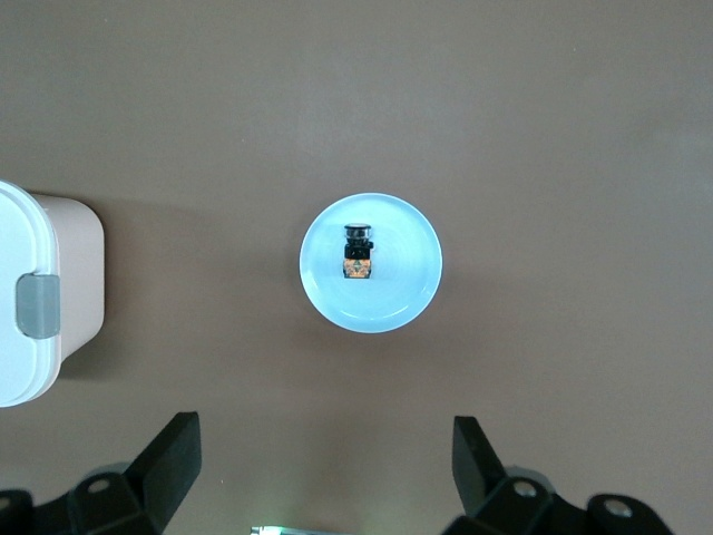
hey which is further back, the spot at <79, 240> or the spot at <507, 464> spot at <507, 464>
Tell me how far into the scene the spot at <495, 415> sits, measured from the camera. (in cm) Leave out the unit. 62.2
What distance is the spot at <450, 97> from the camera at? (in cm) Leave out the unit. 53.5
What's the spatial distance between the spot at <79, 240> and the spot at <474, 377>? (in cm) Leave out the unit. 53.3
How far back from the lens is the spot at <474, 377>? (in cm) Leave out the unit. 61.0
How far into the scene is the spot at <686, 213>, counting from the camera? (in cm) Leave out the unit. 56.4
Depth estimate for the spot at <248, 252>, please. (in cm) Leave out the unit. 57.4
